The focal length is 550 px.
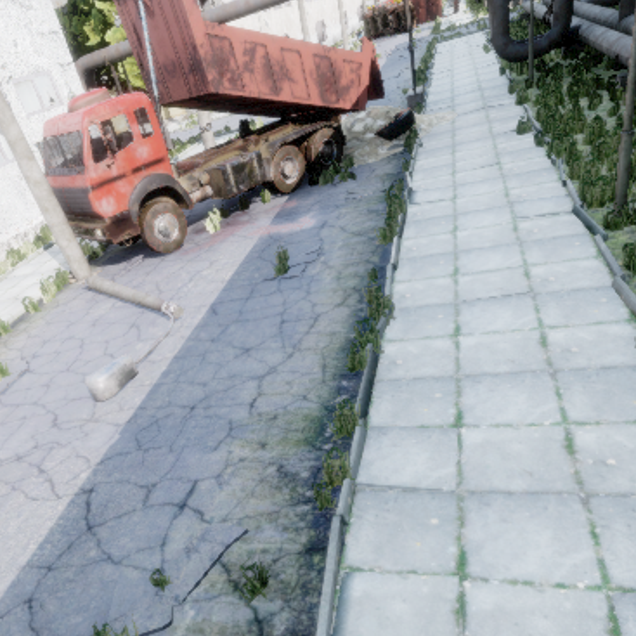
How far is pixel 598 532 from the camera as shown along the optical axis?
4.77 metres

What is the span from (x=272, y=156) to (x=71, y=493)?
478 inches

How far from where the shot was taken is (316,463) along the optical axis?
6.09 m

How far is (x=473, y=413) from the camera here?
6438 millimetres

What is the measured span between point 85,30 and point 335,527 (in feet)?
103

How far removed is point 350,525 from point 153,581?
196cm

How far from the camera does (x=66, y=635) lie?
440 centimetres

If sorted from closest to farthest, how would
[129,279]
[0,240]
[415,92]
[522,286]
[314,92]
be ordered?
[522,286]
[129,279]
[314,92]
[0,240]
[415,92]

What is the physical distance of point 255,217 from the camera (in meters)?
15.7

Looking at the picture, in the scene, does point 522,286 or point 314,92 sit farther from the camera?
point 314,92

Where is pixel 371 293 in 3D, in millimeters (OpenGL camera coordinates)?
(796, 325, -9374)

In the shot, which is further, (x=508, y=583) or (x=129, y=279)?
(x=129, y=279)

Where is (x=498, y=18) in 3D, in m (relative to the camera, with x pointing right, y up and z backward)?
(5.91, 10.08, -22.25)

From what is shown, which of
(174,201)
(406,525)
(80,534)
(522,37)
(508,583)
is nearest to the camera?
(508,583)

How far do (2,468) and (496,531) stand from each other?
6.37 metres

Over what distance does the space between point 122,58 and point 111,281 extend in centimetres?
1638

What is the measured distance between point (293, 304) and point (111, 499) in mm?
5030

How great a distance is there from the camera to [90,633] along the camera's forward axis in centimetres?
443

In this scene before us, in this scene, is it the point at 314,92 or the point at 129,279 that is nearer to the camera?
the point at 129,279

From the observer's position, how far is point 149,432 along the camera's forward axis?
7.23 meters

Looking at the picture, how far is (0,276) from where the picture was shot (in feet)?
52.9

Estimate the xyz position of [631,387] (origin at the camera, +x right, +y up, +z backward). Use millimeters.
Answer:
(3215, -793, -6401)

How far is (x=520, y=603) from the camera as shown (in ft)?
14.0
